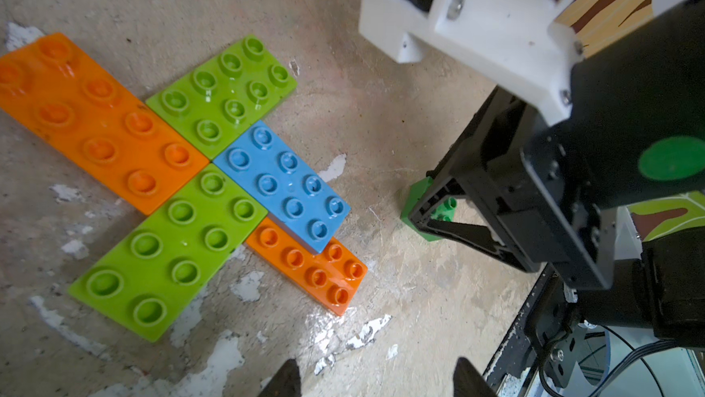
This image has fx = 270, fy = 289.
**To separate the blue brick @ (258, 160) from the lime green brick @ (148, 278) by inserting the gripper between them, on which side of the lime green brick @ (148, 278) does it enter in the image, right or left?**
right

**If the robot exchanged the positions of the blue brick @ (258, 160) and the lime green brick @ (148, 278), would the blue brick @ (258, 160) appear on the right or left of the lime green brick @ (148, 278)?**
left

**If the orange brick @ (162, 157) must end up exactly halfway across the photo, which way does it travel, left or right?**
right

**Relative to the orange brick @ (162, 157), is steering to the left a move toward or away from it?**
toward

